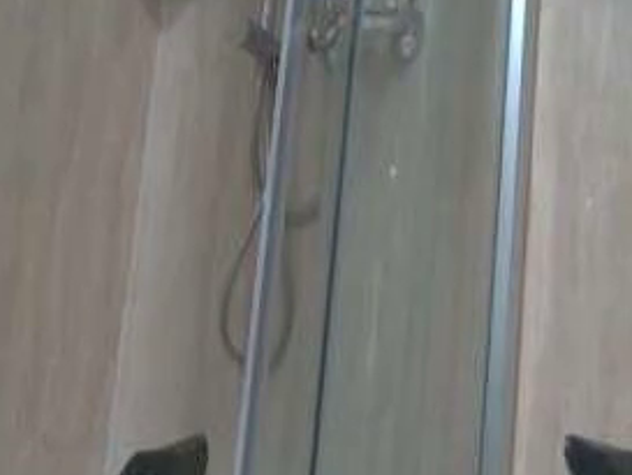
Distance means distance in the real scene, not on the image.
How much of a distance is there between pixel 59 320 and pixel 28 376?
0.10m

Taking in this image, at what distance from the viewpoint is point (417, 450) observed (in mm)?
1108

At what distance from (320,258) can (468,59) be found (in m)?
0.49

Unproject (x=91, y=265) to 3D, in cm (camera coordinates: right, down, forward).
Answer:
(-44.9, 3.9, 153.5)

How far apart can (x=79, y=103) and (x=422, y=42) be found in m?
0.71

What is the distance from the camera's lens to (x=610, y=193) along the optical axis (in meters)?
0.97

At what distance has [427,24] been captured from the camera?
1215 millimetres

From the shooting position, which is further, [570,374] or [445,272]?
[445,272]

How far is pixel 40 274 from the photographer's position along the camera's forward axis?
4.783 ft

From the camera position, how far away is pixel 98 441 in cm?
154.5

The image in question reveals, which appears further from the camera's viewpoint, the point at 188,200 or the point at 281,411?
the point at 188,200

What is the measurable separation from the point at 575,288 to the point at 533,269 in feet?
0.20

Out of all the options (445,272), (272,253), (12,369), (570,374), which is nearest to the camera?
(272,253)

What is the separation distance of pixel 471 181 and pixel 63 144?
2.697 ft

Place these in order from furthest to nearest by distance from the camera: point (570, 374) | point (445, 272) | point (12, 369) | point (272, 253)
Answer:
point (12, 369) → point (445, 272) → point (570, 374) → point (272, 253)

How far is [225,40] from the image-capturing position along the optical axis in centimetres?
151.8

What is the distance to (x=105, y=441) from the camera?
155.2 cm

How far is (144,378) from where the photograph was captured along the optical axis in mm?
1511

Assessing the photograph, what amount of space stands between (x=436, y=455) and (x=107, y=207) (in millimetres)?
818

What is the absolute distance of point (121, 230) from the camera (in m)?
1.59

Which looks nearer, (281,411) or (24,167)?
(281,411)

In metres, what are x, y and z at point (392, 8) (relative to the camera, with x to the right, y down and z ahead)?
(0.130, -0.291, 1.253)

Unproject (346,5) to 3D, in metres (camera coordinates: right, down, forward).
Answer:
(0.033, -0.183, 0.782)
